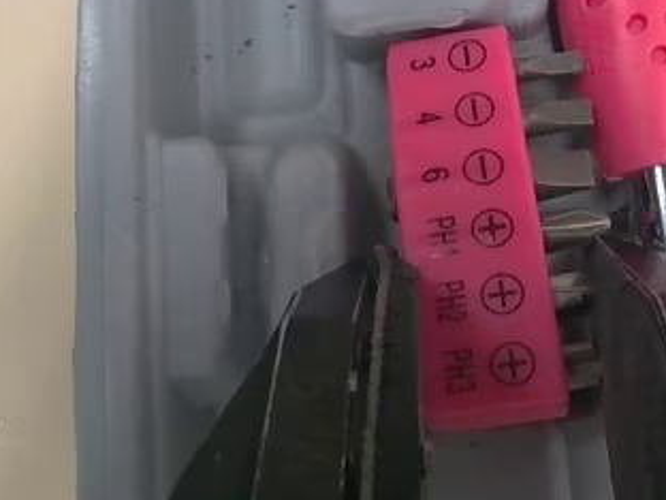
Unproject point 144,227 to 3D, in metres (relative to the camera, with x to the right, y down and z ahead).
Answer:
(-0.023, -0.003, 0.106)

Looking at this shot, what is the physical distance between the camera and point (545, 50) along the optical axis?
105 mm

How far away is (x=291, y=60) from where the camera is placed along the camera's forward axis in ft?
0.370

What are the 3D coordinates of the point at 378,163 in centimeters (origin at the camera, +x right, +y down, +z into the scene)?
(0.6, -1.1, 10.9)

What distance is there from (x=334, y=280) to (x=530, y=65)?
0.126ft

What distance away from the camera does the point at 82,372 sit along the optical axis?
0.106 m

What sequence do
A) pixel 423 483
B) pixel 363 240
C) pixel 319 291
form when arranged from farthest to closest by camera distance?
1. pixel 363 240
2. pixel 319 291
3. pixel 423 483

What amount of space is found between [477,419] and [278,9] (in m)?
0.060

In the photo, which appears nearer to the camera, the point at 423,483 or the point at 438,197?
the point at 423,483

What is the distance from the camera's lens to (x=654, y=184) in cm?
9.6

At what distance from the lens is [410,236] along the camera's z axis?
3.78 inches

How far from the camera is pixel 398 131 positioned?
10.2cm

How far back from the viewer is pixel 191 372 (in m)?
0.105

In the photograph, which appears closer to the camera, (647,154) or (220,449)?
(220,449)

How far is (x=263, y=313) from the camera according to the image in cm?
10.8

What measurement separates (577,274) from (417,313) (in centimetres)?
2.2

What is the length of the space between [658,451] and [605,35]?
5.2cm
